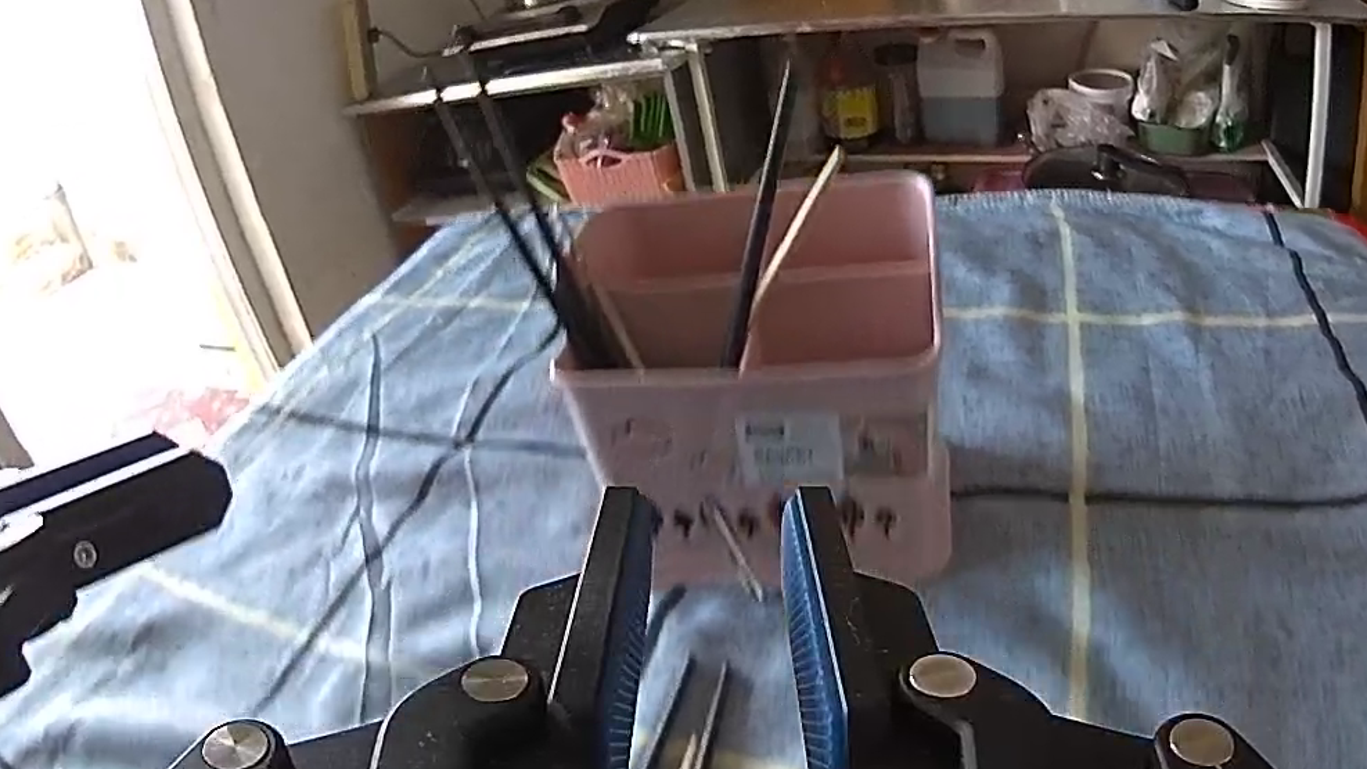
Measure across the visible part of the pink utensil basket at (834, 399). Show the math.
True span: about 14.0 cm
Edges: (562, 396), (938, 375)
Span in the image = sqrt((938 - 562)^2 + (396 - 375)^2) = 377 px
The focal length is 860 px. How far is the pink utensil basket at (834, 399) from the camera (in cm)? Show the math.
Depth = focal length * true span / span in the image = 860 * 14.0 / 377 = 31.9 cm
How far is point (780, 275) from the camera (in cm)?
33.1
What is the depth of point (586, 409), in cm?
32.4
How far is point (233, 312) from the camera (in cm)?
154.4
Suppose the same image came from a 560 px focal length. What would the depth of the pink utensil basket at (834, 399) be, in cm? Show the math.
Depth = focal length * true span / span in the image = 560 * 14.0 / 377 = 20.8 cm
